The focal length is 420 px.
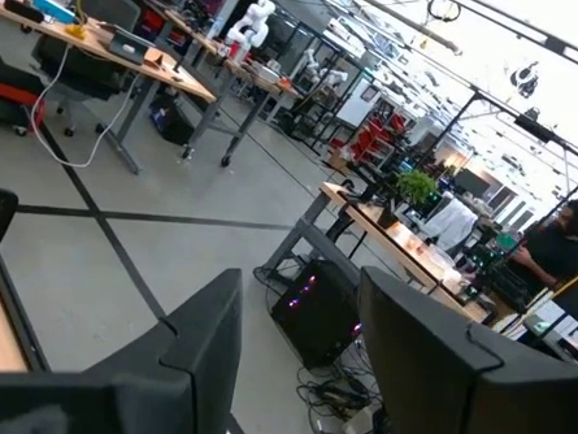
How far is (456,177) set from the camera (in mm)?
4523

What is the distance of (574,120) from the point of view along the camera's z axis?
424.6 cm

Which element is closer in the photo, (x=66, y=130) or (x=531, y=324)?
(x=531, y=324)

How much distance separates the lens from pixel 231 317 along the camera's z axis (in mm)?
84

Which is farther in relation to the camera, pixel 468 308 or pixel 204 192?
pixel 204 192

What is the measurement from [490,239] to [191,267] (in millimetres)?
2096

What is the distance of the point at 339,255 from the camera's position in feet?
8.913

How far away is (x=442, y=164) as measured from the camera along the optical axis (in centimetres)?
443.0

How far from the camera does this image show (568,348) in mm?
2294

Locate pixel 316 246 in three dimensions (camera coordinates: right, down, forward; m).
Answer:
(0.175, 0.192, 2.794)

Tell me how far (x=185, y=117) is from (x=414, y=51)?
2.920 meters

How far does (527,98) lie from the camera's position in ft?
14.789

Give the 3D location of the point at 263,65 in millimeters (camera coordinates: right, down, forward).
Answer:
(-262, -1508, 4148)

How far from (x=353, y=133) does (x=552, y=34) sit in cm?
225.8

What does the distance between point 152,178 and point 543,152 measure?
3.564 meters

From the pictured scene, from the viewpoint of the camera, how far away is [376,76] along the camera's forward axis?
529.4 centimetres

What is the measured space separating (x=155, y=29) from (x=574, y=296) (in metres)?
4.265

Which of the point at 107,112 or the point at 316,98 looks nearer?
the point at 107,112

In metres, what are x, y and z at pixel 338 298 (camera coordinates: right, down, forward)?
(0.286, 0.477, 2.504)

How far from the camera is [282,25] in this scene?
5246 mm

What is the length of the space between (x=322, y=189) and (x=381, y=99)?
2888 millimetres

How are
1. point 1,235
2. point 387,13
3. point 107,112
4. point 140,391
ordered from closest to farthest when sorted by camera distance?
point 140,391
point 1,235
point 107,112
point 387,13

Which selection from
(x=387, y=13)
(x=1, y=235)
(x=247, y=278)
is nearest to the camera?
(x=1, y=235)
